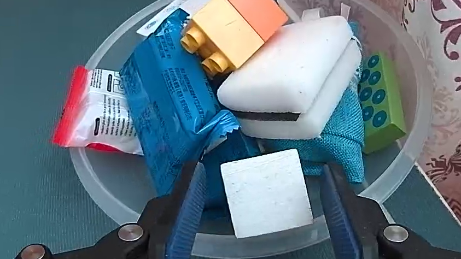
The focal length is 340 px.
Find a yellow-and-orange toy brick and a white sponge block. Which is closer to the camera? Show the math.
Yellow-and-orange toy brick: pixel (243, 17), depth ≈ 15.4 cm
White sponge block: pixel (267, 194), depth ≈ 12.0 cm
Depths: 12.0 < 15.4
Closer to the camera: white sponge block
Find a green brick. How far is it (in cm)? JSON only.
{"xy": [379, 86], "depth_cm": 18.8}
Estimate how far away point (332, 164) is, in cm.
11.1
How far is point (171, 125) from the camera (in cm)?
14.3
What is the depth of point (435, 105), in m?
0.18
